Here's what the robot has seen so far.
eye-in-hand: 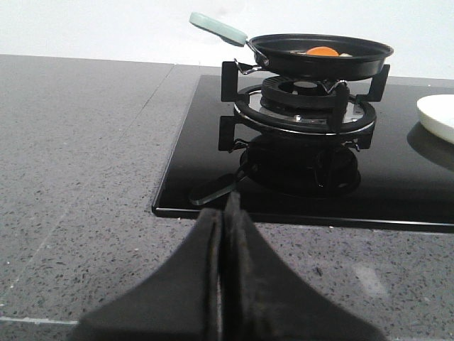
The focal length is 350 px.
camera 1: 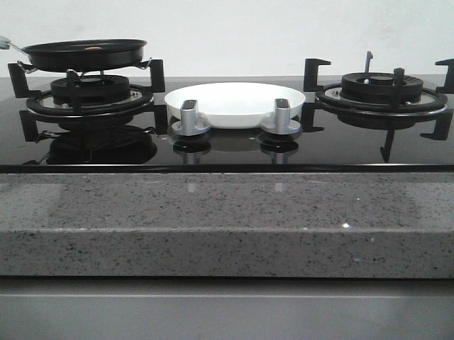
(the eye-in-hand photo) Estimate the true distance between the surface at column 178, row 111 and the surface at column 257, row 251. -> Roughly 38.3 cm.
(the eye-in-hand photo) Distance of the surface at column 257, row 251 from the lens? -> Roughly 8.8 cm.
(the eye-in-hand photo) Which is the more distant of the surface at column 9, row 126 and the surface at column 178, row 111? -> The surface at column 178, row 111.
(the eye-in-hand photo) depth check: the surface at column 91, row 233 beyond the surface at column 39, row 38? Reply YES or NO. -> NO.
